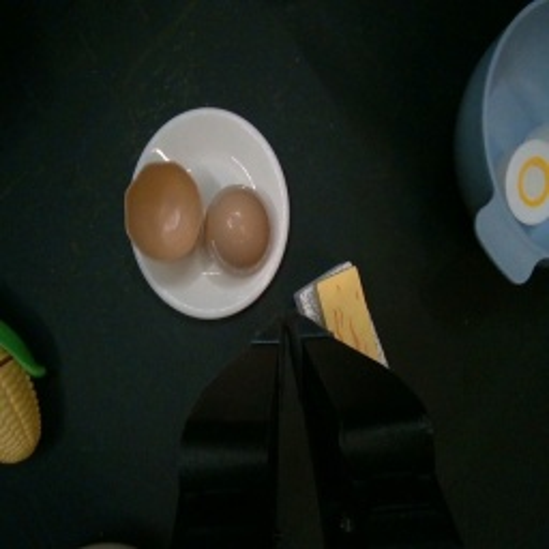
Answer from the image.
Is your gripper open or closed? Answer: My gripper looks closed, with its fingers together.
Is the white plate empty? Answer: No, it isn't.
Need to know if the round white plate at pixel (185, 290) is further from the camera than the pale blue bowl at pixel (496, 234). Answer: Yes
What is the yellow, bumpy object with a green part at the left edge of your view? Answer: A corn cob, likely a toy
